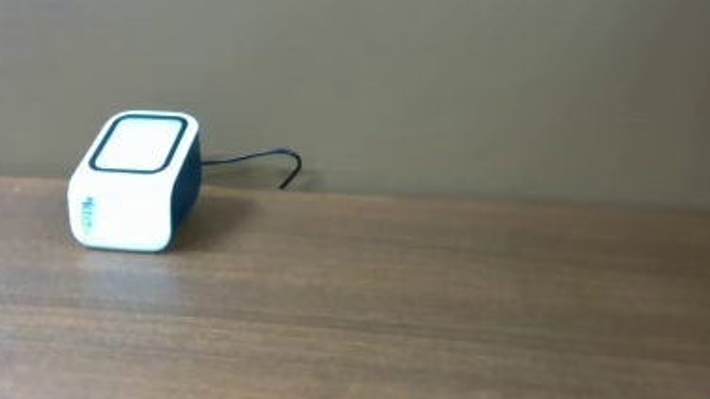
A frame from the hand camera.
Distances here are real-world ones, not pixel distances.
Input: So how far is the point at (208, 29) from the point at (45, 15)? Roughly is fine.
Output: 16cm
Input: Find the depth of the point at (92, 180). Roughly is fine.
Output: 50cm
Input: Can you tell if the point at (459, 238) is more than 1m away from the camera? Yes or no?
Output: No
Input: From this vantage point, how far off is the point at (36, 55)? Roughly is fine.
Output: 61cm
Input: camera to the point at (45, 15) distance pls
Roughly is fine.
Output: 59cm
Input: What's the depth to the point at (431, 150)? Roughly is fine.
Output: 62cm
